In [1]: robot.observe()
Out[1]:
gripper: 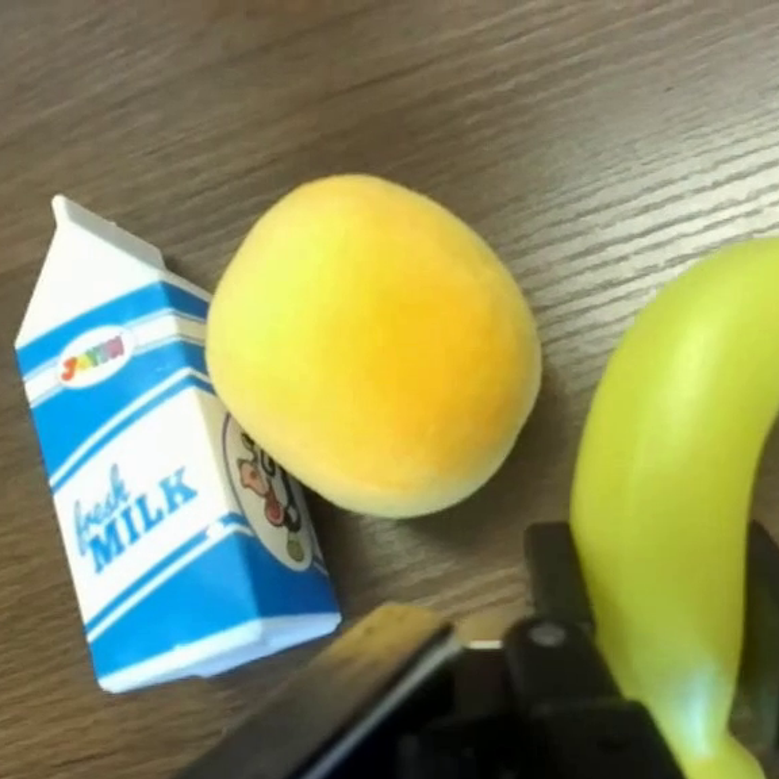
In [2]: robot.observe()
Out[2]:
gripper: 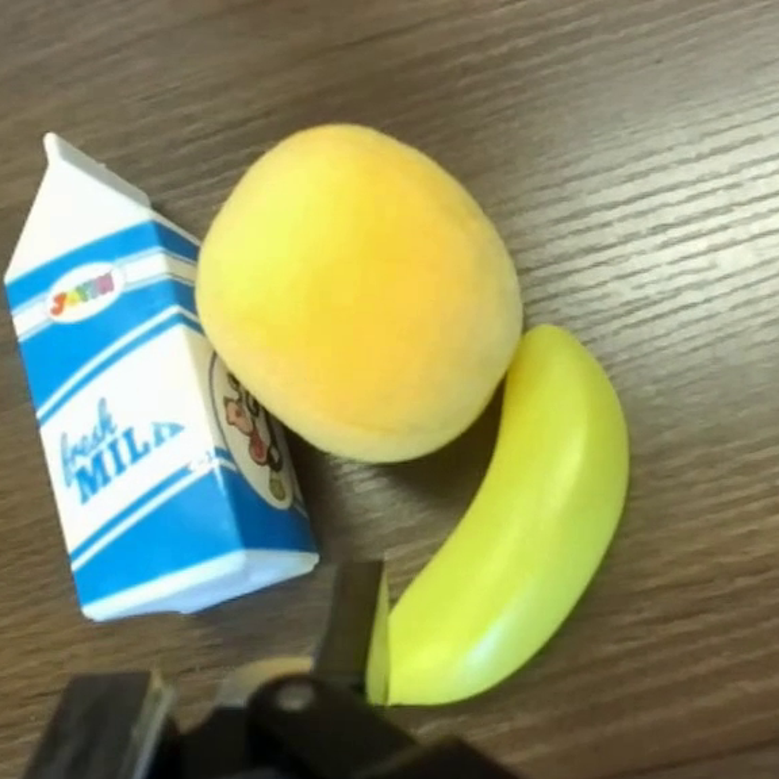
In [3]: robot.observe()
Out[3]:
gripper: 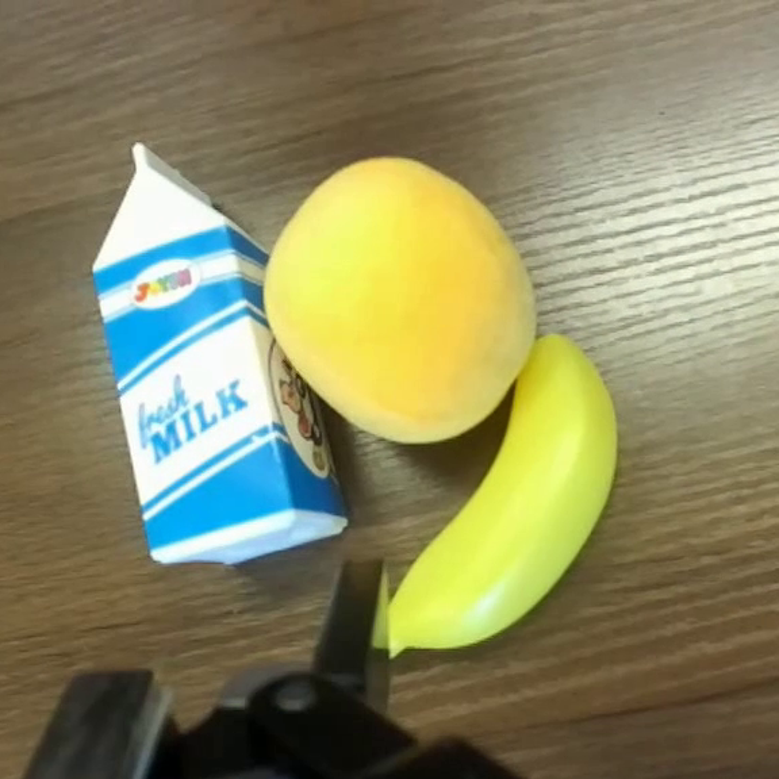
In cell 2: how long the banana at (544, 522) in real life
approximately 8.1cm
